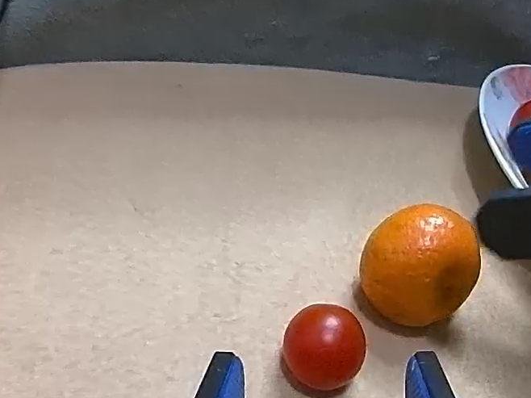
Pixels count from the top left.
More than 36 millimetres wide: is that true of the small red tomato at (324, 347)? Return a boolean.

False

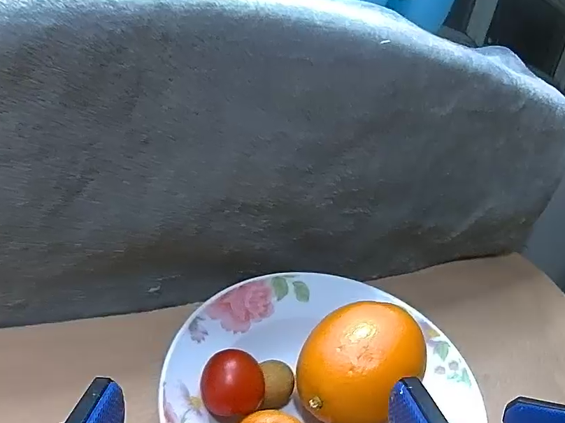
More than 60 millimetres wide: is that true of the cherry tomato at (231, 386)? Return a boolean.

False

